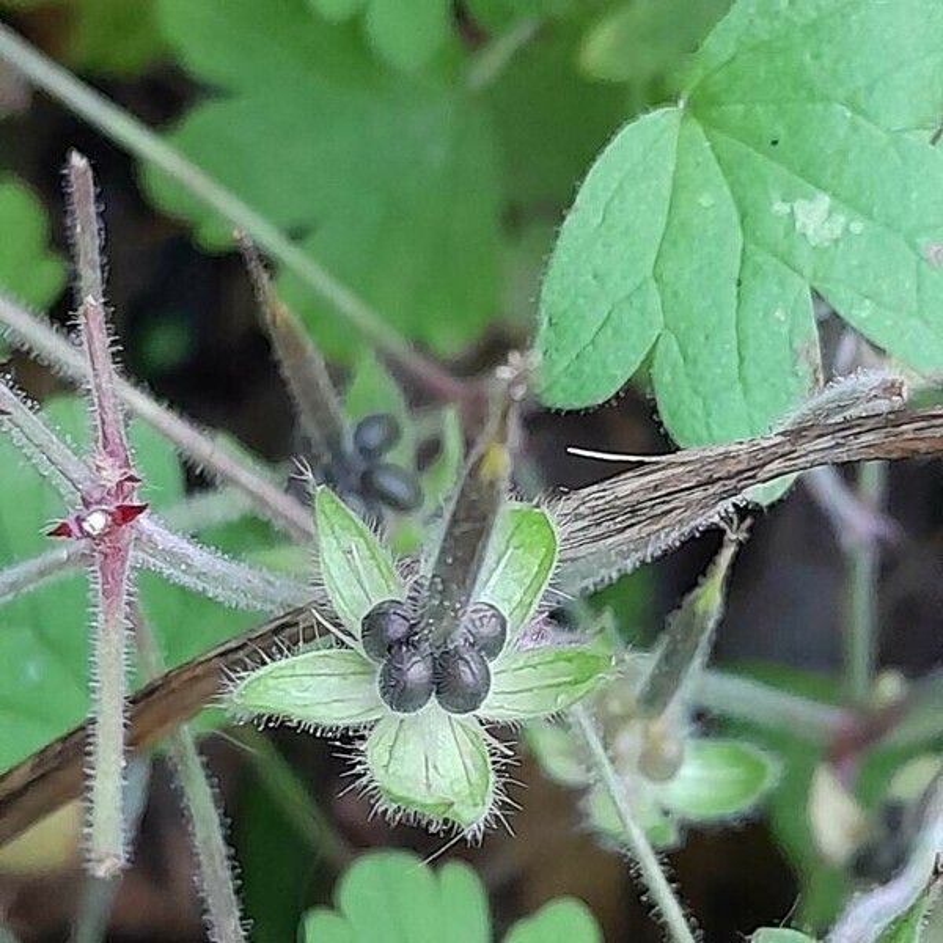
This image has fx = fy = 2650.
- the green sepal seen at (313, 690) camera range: 92 mm
